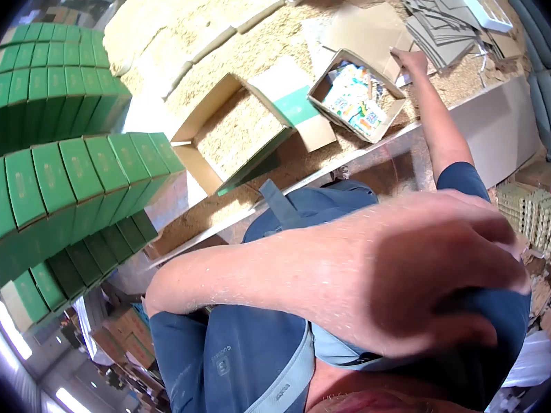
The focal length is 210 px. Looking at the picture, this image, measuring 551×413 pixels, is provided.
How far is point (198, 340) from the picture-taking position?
0.647 feet

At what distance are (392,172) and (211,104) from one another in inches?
46.17

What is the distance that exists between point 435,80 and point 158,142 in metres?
0.967

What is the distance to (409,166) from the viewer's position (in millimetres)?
1196

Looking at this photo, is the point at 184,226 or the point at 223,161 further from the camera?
the point at 184,226

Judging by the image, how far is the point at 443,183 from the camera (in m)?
0.239

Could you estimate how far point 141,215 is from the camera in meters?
0.801

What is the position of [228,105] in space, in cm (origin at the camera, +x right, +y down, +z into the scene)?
(-13.2, -27.8, 52.5)

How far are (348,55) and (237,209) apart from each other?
702 mm

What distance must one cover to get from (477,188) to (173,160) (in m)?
0.805

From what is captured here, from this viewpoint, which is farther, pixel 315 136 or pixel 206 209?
pixel 206 209

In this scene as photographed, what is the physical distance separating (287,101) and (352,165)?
2.690 feet

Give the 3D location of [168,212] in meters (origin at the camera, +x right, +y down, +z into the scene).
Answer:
(-0.443, 0.028, 0.797)

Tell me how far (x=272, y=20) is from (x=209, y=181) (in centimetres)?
54.4

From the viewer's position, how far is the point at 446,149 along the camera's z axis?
10.33 inches

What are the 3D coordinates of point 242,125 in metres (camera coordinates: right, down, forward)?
(-0.089, -0.216, 0.536)

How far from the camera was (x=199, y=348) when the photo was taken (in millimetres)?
190

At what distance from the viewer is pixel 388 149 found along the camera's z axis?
1.122 m

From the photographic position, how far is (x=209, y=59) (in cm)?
54.8

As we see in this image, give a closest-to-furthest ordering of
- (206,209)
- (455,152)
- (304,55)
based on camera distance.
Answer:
(455,152) → (304,55) → (206,209)

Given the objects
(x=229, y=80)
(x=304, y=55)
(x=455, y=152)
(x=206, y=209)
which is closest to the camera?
(x=455, y=152)

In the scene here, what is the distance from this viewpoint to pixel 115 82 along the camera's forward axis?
1.903 feet
